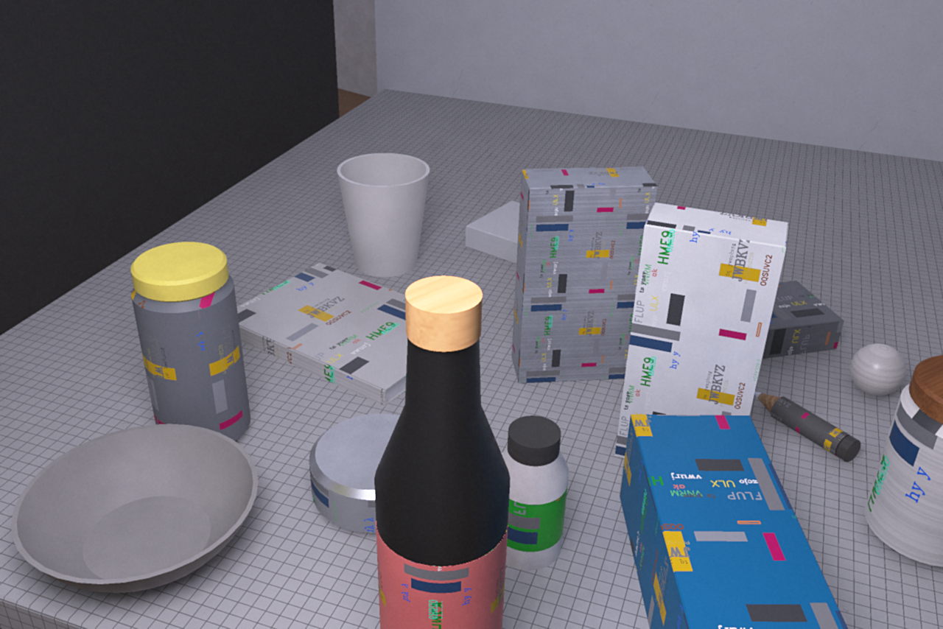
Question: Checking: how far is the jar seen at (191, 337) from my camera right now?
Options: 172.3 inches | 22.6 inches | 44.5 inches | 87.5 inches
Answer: 22.6 inches

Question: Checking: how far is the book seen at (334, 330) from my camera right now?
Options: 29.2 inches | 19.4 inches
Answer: 29.2 inches

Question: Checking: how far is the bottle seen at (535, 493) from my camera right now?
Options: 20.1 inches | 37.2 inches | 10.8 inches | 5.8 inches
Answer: 20.1 inches

